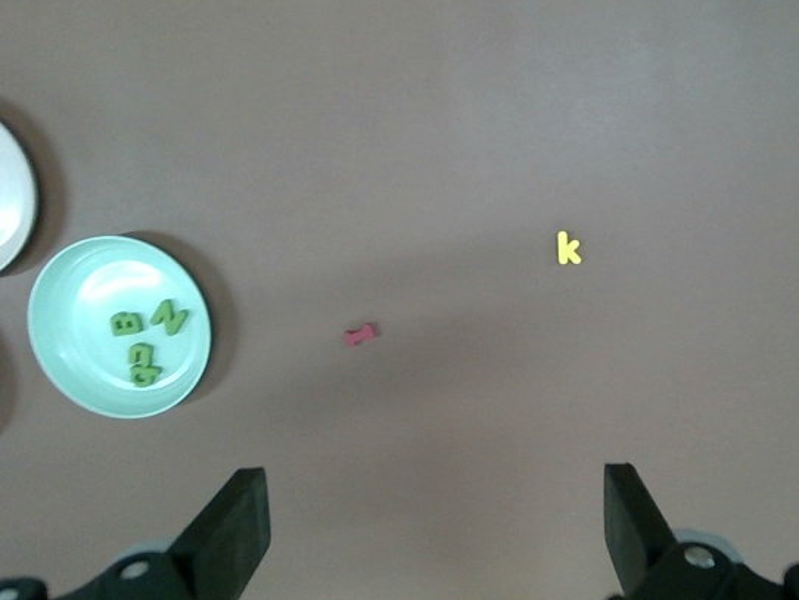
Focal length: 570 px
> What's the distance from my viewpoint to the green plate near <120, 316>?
61.1 centimeters
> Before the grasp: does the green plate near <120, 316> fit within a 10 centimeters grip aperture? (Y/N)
N
